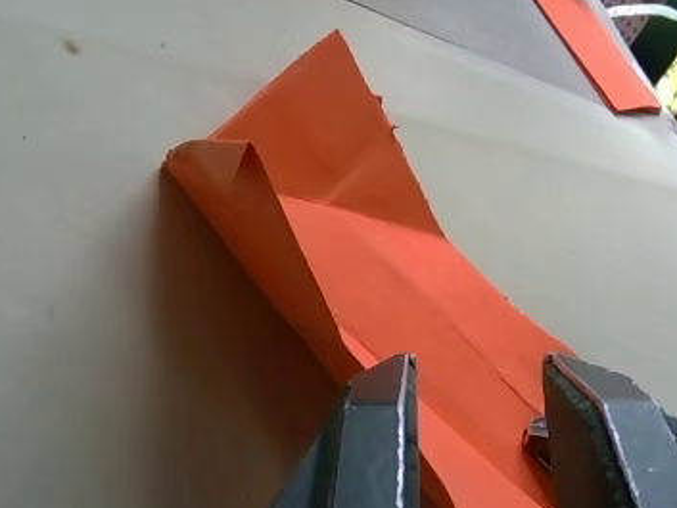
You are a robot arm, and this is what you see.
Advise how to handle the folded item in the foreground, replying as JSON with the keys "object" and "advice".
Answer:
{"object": "folded orange sheet", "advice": "Grip it lightly and move it slowly so it doesn't tear or crumple."}
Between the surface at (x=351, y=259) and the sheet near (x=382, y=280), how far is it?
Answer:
Around 11 mm.
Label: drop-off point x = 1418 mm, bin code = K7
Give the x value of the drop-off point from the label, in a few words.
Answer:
1418 mm
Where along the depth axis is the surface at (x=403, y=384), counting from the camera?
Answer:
Maybe 86 mm.
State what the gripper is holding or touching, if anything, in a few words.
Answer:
Nothing clearly gripped; jaws open around orange sheet
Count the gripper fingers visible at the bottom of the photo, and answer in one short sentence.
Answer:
There are two gripper fingers visible.
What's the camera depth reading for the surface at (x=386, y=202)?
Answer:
Approximately 232 mm.
